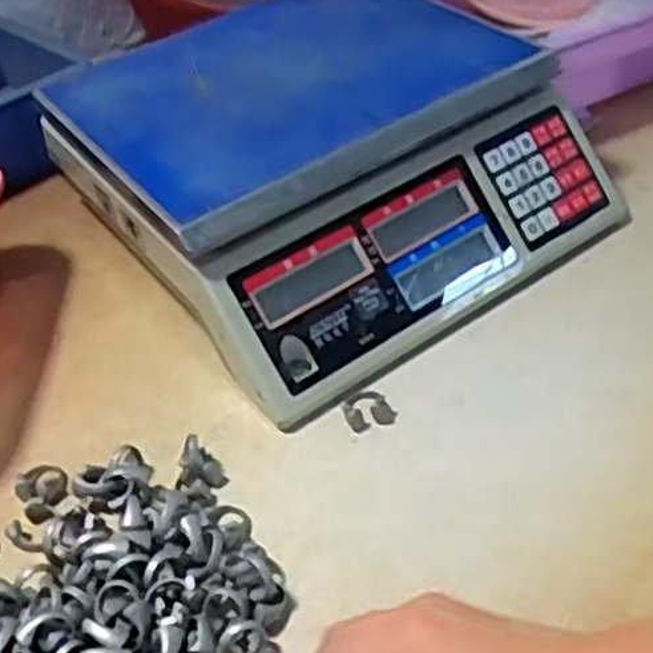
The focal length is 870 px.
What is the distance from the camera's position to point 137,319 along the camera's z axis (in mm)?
562

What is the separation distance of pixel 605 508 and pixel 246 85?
344mm

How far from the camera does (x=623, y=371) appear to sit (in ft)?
1.591

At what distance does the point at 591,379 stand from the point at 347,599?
0.187m

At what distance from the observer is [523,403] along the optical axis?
0.476 meters

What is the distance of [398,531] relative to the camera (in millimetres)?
425

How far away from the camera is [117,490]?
1.491ft

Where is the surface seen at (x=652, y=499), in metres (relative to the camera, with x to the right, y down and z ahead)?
(0.159, 0.085, 0.424)

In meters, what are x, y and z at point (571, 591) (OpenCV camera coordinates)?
(0.111, 0.120, 0.395)

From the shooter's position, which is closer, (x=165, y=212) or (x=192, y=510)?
(x=192, y=510)

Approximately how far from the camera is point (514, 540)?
1.371 feet

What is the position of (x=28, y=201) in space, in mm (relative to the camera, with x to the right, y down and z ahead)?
(-231, -97, 677)

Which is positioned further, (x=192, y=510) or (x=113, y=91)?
(x=113, y=91)

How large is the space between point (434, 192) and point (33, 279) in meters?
0.282

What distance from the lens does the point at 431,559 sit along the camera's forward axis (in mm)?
412

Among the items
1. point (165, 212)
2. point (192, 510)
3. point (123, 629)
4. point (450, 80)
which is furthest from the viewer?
point (450, 80)

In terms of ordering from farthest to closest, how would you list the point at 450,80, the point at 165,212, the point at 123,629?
the point at 450,80
the point at 165,212
the point at 123,629

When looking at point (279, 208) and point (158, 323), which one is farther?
point (158, 323)

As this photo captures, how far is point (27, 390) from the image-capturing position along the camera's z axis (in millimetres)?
530

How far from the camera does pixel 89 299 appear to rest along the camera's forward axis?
1.925 feet

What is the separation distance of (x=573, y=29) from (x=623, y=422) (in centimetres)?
36.8

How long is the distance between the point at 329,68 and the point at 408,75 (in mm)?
52

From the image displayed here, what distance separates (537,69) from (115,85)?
283 millimetres
